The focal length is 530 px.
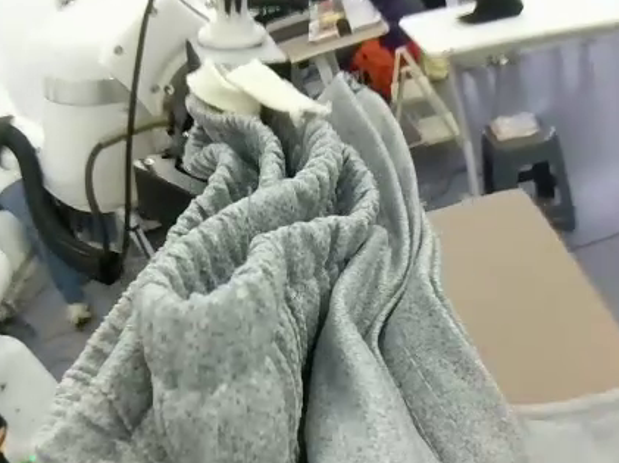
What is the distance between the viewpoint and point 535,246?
65.4 centimetres

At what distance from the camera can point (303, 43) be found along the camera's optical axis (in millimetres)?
2176

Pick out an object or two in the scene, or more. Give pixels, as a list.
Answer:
- pants [296,366]

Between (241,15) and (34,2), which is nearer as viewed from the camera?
(241,15)

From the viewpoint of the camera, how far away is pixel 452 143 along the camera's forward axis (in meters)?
2.766

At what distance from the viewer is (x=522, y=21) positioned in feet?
5.163

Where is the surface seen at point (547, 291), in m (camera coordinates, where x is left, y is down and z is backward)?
(-0.280, 0.066, -0.582)

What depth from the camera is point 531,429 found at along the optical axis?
429mm

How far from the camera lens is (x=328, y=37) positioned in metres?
2.047

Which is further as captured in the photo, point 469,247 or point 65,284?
point 65,284

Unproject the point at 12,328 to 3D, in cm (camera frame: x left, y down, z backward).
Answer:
(178.2, 54.0, -281.4)

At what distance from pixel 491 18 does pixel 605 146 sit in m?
1.173

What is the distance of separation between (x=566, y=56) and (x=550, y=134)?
2.236 metres

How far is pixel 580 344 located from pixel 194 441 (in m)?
0.516

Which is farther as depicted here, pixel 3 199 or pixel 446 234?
pixel 3 199

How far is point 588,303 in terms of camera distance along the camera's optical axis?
54.1 cm

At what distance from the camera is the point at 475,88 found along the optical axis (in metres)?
3.332

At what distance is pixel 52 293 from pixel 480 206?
2.912m
